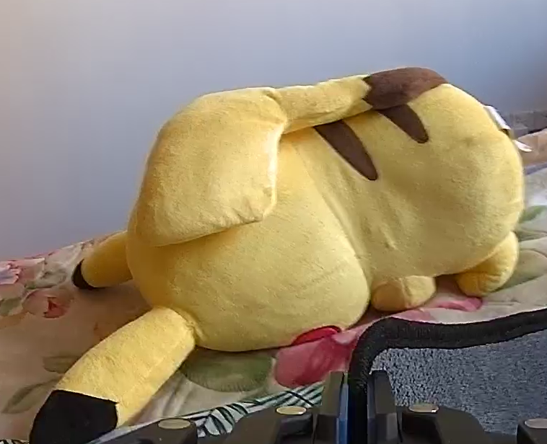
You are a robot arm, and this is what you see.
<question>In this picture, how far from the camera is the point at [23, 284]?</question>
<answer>67.9cm</answer>
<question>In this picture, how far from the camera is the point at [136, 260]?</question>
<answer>45.7cm</answer>
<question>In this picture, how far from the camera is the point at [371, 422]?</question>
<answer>10.5cm</answer>
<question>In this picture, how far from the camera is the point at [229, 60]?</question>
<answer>139.6cm</answer>
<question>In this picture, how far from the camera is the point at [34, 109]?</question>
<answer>139.5cm</answer>
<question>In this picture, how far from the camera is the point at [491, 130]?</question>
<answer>45.8cm</answer>
